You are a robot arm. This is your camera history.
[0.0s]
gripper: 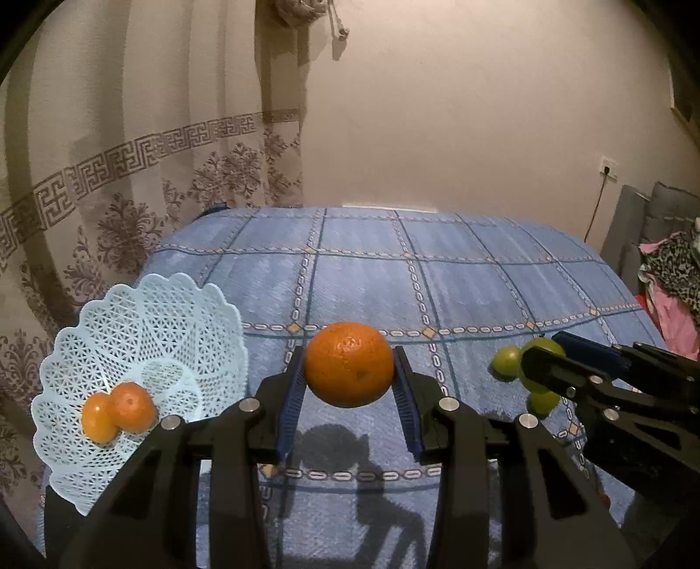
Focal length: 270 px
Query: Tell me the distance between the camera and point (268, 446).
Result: 2.5 in
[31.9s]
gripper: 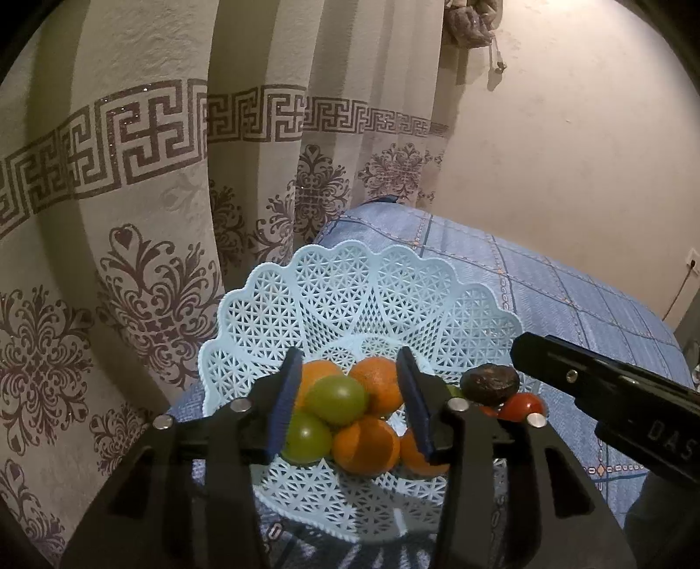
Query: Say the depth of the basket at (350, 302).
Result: 9.0 in
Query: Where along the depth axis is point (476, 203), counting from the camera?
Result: 38.7 in
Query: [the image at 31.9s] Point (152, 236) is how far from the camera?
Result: 4.6 in
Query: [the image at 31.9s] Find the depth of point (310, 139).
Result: 12.7 in
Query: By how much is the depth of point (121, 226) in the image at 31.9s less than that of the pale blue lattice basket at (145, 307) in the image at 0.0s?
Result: 4.1 in
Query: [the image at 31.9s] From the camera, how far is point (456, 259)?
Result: 13.3 in
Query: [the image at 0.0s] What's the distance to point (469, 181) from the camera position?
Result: 38.9 in
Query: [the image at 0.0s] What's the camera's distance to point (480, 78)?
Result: 28.2 in
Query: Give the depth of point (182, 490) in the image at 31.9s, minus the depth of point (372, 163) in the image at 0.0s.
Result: -37.1 in
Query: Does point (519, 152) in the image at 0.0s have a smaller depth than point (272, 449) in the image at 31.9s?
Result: no
